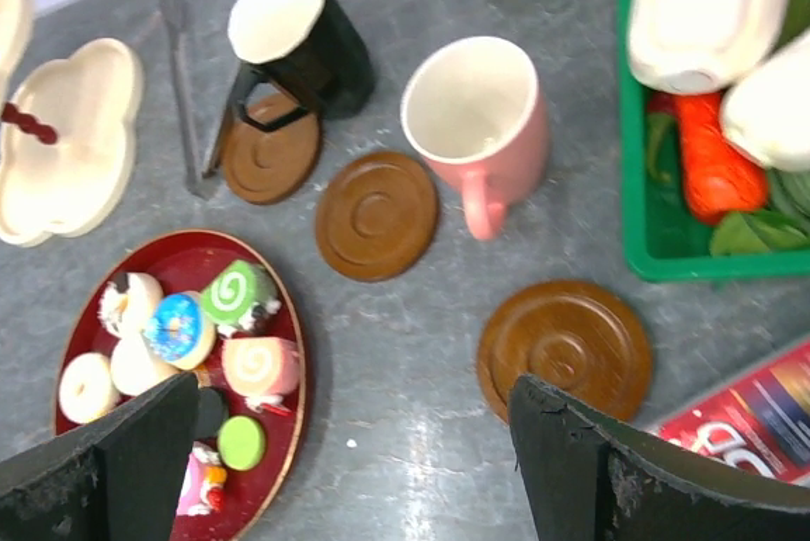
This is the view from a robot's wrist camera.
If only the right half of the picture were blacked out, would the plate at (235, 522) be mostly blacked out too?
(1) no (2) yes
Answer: (1)
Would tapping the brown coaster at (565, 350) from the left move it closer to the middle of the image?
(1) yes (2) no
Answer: (2)
